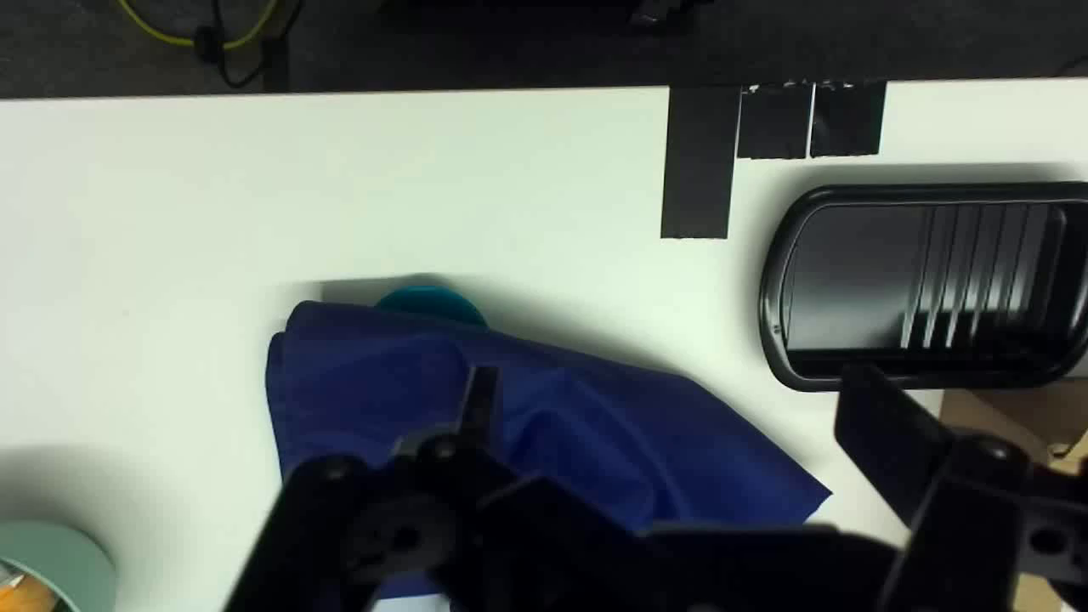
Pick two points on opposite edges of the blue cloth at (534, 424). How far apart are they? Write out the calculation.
Physical size ≈ 41.7 cm
Edges: (266, 380), (802, 468)
Apparent size = sqrt((802 - 266)^2 + (468 - 380)^2) = 543 px
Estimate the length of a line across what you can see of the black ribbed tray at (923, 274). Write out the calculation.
Physical size ≈ 15.4 cm
Edges: (922, 185), (925, 387)
Apparent size = sqrt((925 - 922)^2 + (387 - 185)^2) = 202 px
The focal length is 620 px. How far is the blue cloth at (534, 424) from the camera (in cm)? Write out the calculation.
Depth = focal length * physical size / apparent size = 620 * 41.7 / 543 = 47.6 cm
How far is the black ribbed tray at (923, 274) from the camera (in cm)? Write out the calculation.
Depth = focal length * physical size / apparent size = 620 * 15.4 / 202 = 47.3 cm
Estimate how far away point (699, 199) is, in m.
0.457
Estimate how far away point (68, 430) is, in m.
0.508
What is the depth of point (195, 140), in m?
0.443
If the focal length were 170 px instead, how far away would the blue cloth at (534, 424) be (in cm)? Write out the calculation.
Depth = focal length * physical size / apparent size = 170 * 41.7 / 543 = 13.1 cm
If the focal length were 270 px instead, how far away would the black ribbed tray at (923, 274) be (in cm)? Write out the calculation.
Depth = focal length * physical size / apparent size = 270 * 15.4 / 202 = 20.6 cm
